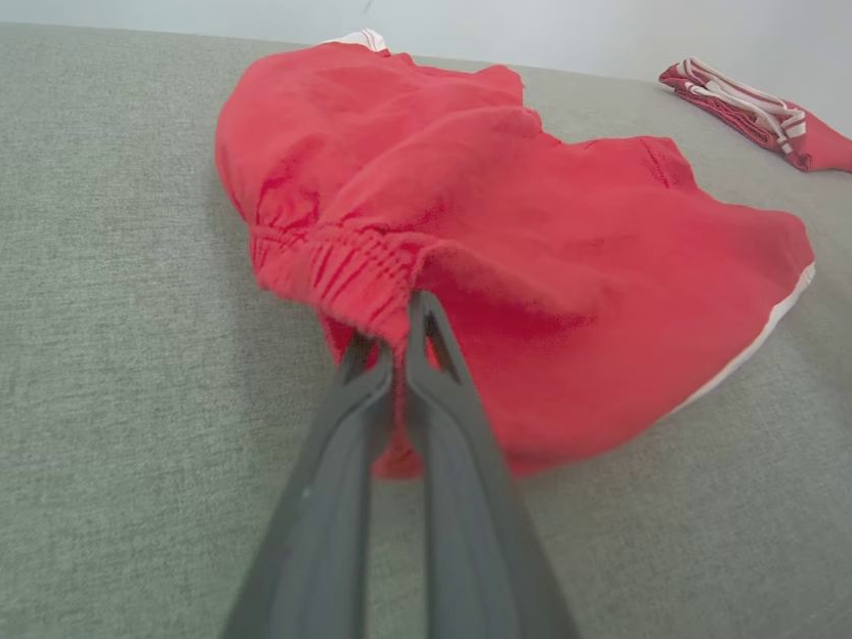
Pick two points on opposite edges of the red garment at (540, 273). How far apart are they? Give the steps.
Physical size ~ 26.0 cm
Opposite edges: (237, 89), (717, 381)
Apparent size = sqrt((717 - 237)**2 + (381 - 89)**2) = 562 px
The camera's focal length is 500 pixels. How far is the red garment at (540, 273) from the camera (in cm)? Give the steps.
Distance from the camera = focal length * physical size / apparent size = 500 * 26.0 / 562 = 23.1 cm
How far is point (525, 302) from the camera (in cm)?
19.3
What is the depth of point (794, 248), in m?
0.291
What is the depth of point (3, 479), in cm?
13.1
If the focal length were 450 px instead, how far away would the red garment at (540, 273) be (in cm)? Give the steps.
Distance from the camera = focal length * physical size / apparent size = 450 * 26.0 / 562 = 20.8 cm
